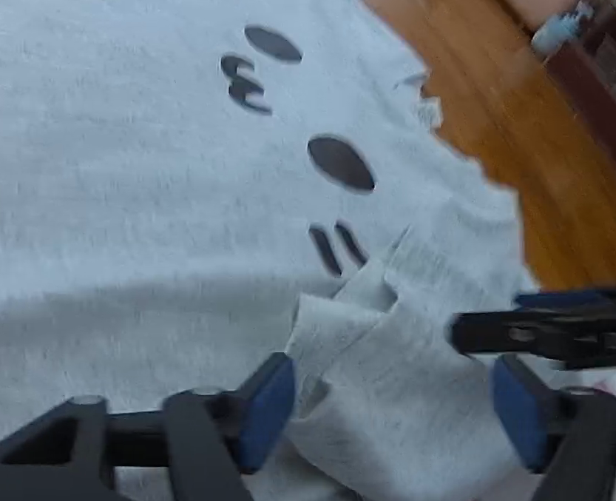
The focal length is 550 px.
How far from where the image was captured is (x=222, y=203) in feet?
0.820

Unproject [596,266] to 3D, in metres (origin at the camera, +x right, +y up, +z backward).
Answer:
(0.299, -0.017, -0.522)

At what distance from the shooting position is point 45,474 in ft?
0.229

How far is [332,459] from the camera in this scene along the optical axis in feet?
0.572

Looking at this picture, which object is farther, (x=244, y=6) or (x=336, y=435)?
(x=244, y=6)

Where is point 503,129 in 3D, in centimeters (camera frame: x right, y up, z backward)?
(21.5, 13.7, -58.0)

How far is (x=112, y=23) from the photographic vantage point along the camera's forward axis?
280 mm

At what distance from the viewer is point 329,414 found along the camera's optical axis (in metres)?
0.172

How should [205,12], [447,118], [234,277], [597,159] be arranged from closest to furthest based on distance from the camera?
[234,277] → [205,12] → [447,118] → [597,159]

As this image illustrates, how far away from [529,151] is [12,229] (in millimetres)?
561

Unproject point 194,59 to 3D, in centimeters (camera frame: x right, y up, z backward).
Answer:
(-6.9, 11.0, -30.5)

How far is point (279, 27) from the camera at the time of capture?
393 millimetres

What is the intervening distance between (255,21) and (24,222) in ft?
0.836

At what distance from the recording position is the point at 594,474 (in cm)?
6.7

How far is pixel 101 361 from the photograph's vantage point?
0.172m

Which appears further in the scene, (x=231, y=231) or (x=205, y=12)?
(x=205, y=12)

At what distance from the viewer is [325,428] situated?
0.566 ft

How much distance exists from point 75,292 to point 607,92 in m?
0.981

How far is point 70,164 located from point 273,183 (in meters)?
0.107

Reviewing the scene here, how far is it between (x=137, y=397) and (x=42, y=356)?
0.034 meters

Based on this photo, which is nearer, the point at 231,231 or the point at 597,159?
the point at 231,231

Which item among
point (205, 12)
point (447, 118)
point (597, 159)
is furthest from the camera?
point (597, 159)

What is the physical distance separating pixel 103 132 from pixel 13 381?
0.123m
